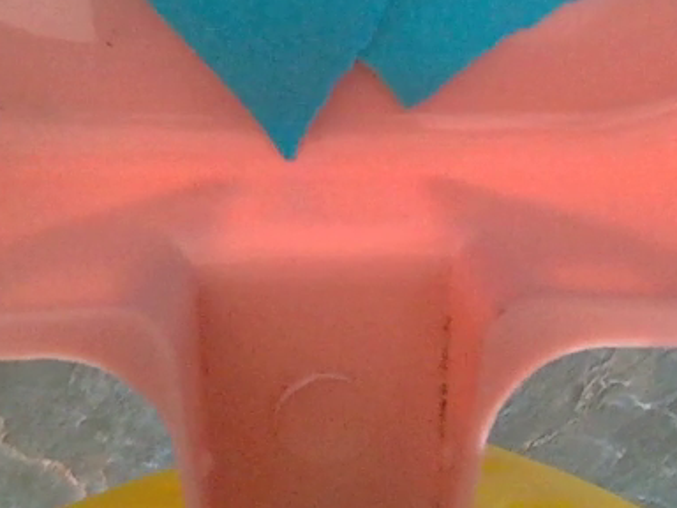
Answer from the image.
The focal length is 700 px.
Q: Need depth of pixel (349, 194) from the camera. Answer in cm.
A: 6.8
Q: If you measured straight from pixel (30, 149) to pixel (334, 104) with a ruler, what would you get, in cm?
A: 3.3
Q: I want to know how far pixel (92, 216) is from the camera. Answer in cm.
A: 6.6
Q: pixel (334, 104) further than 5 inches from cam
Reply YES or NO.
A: NO
